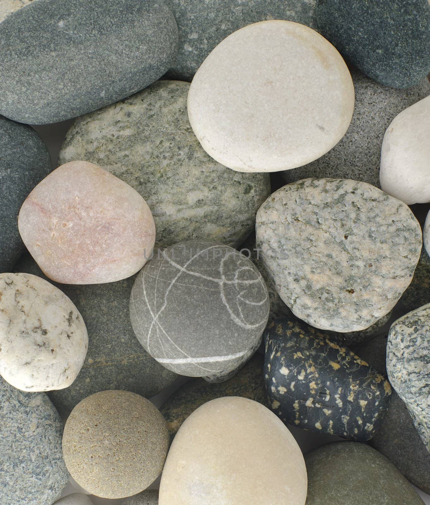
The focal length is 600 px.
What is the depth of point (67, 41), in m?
0.168
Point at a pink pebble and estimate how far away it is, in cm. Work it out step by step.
Location: (86, 226)
Opposite edges: (23, 203), (152, 249)
Span in the image = sqrt((152 - 23)**2 + (249 - 203)**2) = 137 px
Real span ~ 3.8 cm
Depth = focal length * real span / span in the image = 600 * 3.8 / 137 = 16.6 cm
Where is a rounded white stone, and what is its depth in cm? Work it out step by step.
Location: (271, 98)
Opposite edges: (192, 125), (348, 70)
Span in the image = sqrt((348 - 192)**2 + (125 - 70)**2) = 165 px
Real span ~ 4.6 cm
Depth = focal length * real span / span in the image = 600 * 4.6 / 165 = 16.7 cm
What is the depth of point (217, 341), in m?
0.168
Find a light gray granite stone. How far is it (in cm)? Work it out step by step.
Location: (169, 167)
Opposite edges: (96, 111), (250, 229)
Span in the image = sqrt((250 - 96)**2 + (229 - 111)**2) = 194 px
Real span ~ 5.9 cm
Depth = focal length * real span / span in the image = 600 * 5.9 / 194 = 18.2 cm
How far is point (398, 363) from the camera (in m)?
0.170
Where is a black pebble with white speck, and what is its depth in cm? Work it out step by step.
Location: (321, 383)
Opposite edges: (265, 340), (379, 426)
Span in the image = sqrt((379 - 265)**2 + (426 - 340)**2) = 143 px
Real span ~ 4.3 cm
Depth = focal length * real span / span in the image = 600 * 4.3 / 143 = 18.0 cm
